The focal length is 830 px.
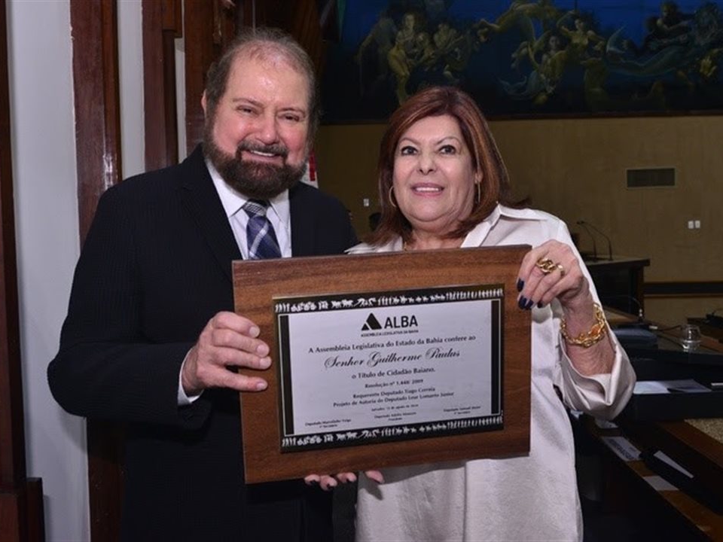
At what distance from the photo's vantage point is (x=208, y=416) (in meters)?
1.73

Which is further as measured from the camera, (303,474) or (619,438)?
(619,438)

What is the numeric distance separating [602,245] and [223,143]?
15.2 m

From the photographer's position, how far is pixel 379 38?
56.5 feet

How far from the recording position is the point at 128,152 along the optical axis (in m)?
2.72

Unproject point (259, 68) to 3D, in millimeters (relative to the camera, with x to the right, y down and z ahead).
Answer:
(-230, -458, 1865)

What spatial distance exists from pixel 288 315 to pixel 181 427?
0.38 metres

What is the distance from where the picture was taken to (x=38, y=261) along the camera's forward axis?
2.06 m

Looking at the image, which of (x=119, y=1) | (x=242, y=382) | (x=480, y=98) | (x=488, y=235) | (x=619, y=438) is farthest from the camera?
(x=480, y=98)

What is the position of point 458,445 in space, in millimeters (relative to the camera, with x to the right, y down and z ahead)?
(189, 341, 1622)

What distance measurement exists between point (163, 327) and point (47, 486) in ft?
2.18

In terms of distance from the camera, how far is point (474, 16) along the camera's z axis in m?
17.4

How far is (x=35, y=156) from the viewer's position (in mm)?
2016

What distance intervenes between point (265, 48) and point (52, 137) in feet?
2.13

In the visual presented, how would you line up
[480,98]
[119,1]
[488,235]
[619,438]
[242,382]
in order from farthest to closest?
[480,98], [619,438], [119,1], [488,235], [242,382]

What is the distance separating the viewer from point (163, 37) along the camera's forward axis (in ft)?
9.83

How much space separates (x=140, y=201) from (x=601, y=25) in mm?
17379

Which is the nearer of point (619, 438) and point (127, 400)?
point (127, 400)

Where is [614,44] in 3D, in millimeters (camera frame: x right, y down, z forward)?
(5354, -4798, 17595)

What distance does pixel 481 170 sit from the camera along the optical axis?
78.1 inches

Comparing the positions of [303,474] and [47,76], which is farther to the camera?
[47,76]

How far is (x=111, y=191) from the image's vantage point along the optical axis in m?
1.83

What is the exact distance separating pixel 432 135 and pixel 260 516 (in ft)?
3.14
